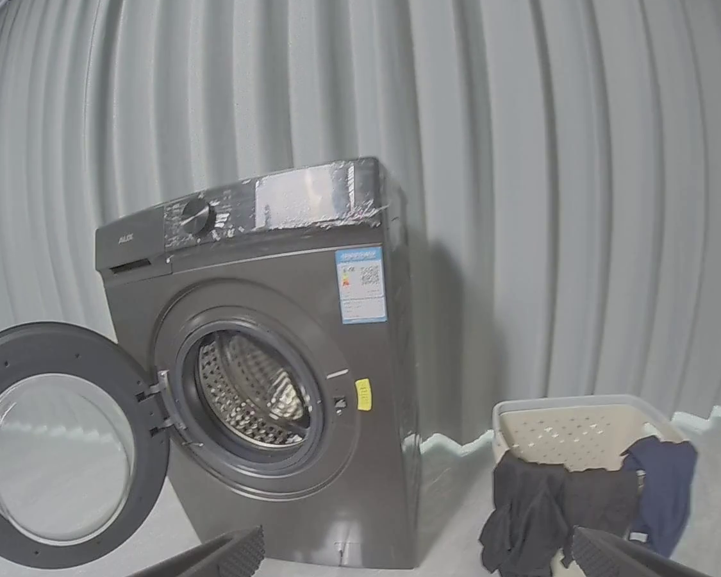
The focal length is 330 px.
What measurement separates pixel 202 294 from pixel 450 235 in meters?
0.70

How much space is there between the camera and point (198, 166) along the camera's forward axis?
112.6cm

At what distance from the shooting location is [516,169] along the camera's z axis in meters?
0.95

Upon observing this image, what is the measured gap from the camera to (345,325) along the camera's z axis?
0.52m

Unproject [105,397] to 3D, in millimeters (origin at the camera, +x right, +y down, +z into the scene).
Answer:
(-483, 175, 528)

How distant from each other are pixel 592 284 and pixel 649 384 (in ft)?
1.66

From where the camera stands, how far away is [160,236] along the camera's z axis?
568 millimetres

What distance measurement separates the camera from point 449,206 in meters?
0.98

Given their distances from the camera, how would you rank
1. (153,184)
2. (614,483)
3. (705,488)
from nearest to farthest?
(614,483) < (705,488) < (153,184)

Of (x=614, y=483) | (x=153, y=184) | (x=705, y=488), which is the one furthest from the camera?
(x=153, y=184)

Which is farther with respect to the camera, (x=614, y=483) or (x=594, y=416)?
(x=594, y=416)

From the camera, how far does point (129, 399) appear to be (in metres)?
0.56

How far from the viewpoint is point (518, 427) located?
0.68 m

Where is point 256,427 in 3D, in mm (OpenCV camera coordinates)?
(-258, 319, 743)

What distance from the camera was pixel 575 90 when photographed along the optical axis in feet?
2.83

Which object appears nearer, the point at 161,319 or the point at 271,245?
the point at 271,245

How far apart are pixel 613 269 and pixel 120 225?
1342 millimetres

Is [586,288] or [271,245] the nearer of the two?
[271,245]

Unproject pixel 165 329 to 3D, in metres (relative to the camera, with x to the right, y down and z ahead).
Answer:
(-0.381, 0.064, 0.613)

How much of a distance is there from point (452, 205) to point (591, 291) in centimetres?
50.7

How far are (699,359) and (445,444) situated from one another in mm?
1084

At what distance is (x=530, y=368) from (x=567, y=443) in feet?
1.13

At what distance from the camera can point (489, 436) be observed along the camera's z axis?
3.544ft
